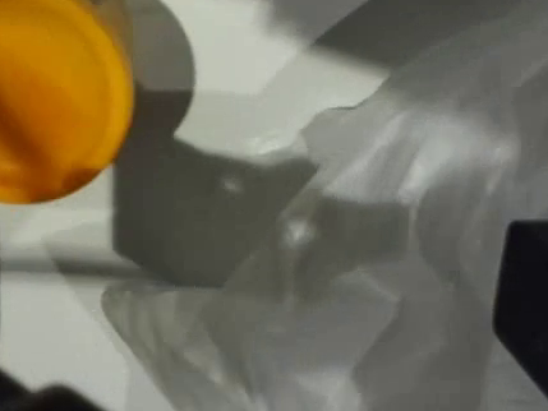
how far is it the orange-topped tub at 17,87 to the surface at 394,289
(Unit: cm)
approximately 9.2 centimeters
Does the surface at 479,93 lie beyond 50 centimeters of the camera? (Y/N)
N
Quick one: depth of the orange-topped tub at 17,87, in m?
approximately 0.189 meters
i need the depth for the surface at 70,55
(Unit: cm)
approximately 18.5 centimeters
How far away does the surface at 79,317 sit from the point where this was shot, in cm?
approximately 27.6 centimeters
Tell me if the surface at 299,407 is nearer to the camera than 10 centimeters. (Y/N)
N
